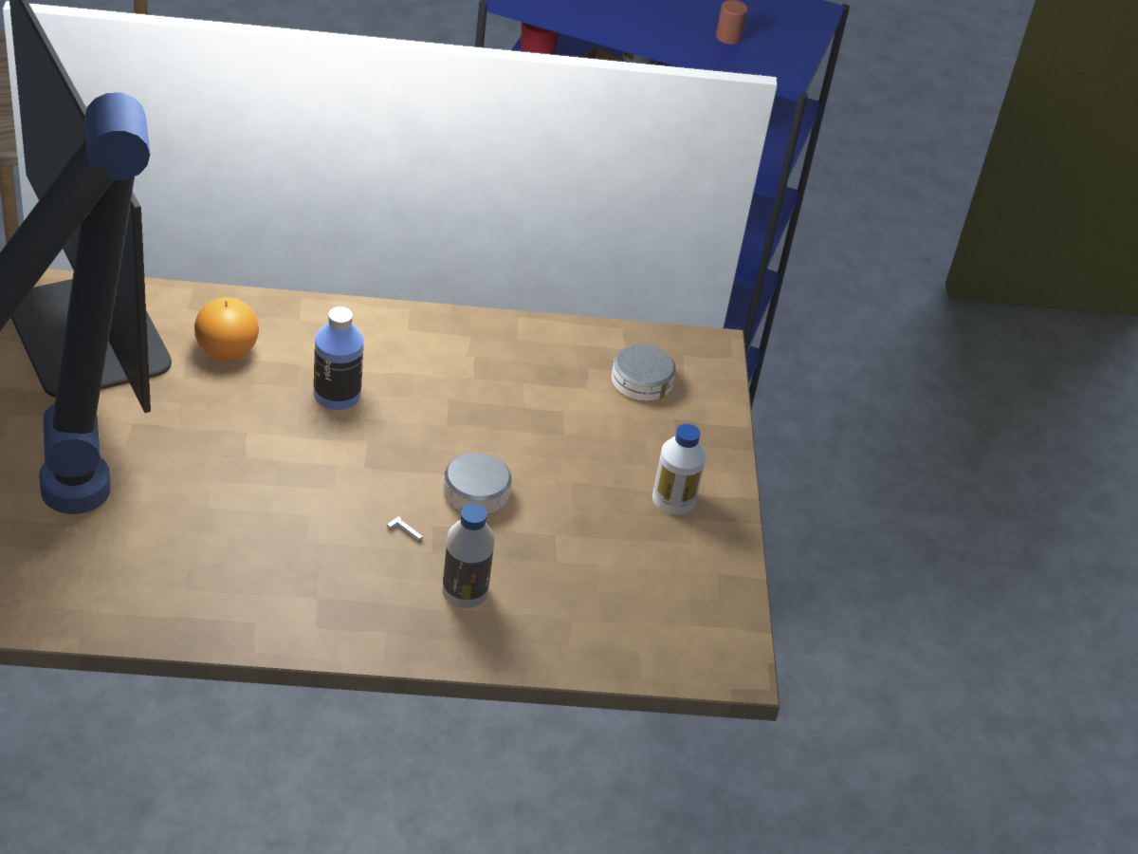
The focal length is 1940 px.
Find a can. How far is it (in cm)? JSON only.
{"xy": [477, 482], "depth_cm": 243.3}
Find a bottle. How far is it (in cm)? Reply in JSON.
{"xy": [338, 362], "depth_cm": 249.1}
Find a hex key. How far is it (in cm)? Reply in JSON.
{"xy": [405, 529], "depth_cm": 240.1}
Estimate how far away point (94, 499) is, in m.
2.358
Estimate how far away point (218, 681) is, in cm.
339.1
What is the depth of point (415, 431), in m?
2.537
